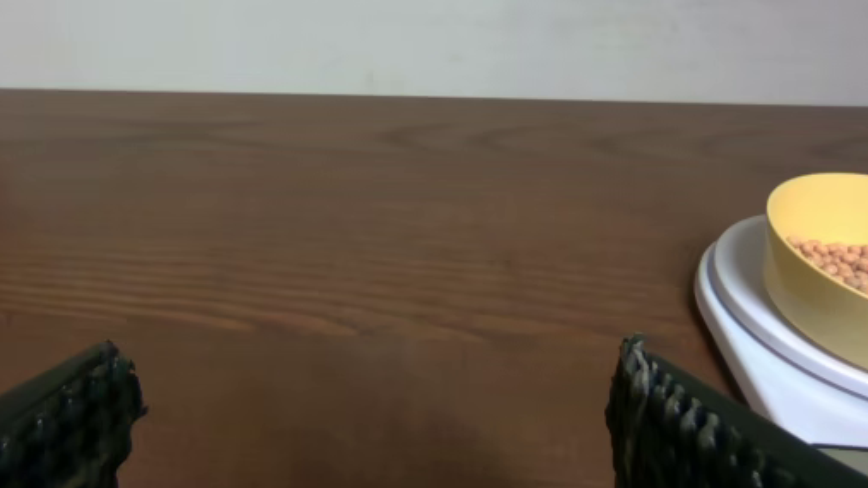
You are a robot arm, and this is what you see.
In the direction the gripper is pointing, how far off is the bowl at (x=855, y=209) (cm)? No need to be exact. 20 centimeters.
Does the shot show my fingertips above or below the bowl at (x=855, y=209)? Below.
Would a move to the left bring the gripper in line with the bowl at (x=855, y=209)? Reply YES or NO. NO.
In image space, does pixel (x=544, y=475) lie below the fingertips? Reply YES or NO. YES.
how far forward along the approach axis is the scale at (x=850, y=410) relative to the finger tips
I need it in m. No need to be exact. 0.11 meters.
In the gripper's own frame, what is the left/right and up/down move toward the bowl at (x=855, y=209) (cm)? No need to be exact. 26 centimeters right; 7 centimeters down.
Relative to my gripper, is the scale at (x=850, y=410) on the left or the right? Right.
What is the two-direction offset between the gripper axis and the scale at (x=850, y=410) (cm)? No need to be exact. 21 centimeters right; 13 centimeters down.
